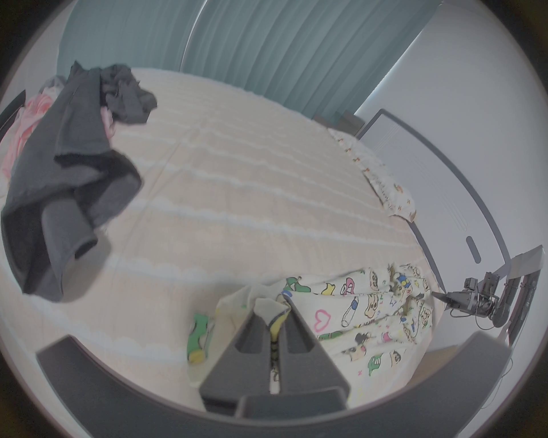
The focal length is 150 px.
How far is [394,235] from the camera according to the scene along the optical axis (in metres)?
0.456

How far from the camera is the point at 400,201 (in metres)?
0.562

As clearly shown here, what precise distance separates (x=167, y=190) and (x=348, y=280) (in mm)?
283

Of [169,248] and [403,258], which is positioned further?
[403,258]

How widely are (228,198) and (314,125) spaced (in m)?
1.024

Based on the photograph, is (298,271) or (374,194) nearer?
(298,271)

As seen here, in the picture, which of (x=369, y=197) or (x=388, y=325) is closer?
(x=388, y=325)

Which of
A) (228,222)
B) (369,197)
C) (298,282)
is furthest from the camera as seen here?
(369,197)

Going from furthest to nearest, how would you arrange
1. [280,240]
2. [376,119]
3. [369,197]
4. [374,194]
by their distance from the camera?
[376,119]
[374,194]
[369,197]
[280,240]

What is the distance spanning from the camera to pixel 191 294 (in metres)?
0.123

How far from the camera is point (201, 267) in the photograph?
5.65 inches

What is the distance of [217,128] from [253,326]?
1.307ft

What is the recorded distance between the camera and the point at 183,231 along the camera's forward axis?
0.507ft

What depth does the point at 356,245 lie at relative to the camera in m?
0.294

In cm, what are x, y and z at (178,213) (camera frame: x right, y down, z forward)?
(-11.5, -0.7, 16.3)

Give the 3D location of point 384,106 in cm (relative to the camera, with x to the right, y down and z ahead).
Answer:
(101.7, -102.5, 93.2)

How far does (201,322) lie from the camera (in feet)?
0.359

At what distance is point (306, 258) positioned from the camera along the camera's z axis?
8.37 inches

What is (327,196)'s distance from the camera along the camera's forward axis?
1.159 ft

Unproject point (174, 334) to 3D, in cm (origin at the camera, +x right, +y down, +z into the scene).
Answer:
(-8.7, 10.3, 9.6)

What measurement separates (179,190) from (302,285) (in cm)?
19.8

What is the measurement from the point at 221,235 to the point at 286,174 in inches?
8.44

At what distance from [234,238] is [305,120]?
40.50 inches
